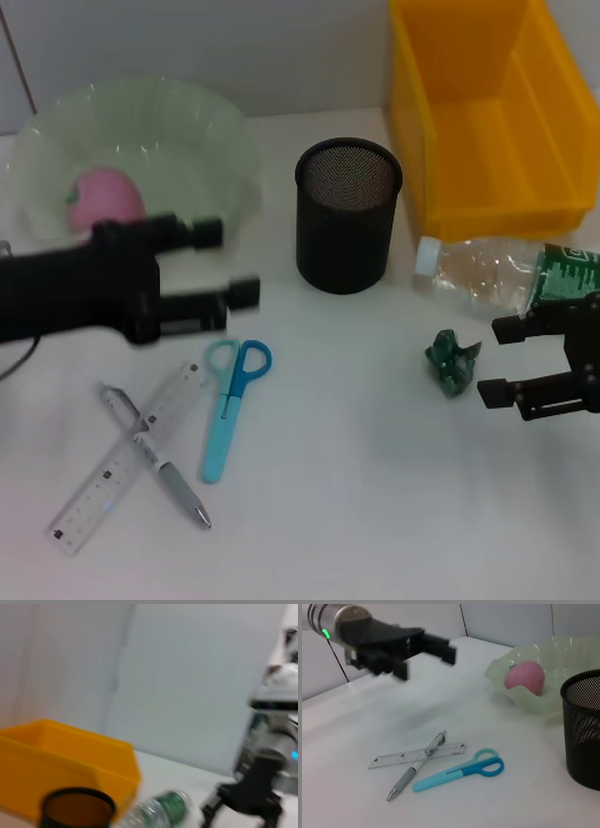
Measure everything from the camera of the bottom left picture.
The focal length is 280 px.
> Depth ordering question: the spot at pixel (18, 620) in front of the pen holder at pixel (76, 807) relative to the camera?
No.
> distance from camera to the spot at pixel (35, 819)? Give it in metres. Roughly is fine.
About 0.43 m.
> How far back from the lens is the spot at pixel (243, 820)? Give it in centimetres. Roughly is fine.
About 56 cm.
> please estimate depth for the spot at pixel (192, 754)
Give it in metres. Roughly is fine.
About 0.82 m.
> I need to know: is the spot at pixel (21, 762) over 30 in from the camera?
No.
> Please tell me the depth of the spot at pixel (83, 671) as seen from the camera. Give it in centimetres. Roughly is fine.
About 64 cm.
